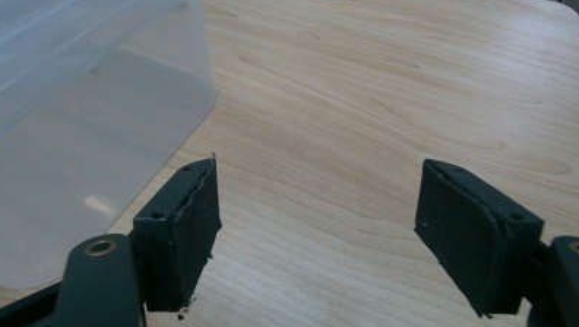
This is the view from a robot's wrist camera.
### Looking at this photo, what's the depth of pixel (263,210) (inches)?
The depth is 7.5 inches.

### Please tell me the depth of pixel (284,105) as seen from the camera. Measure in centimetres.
Somewhere near 23.9 centimetres.

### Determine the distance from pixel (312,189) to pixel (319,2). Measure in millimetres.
I'd say 223 millimetres.

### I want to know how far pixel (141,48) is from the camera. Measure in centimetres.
About 15.2 centimetres from the camera.

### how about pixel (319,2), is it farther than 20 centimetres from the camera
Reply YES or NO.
YES

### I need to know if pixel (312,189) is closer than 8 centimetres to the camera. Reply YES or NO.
NO

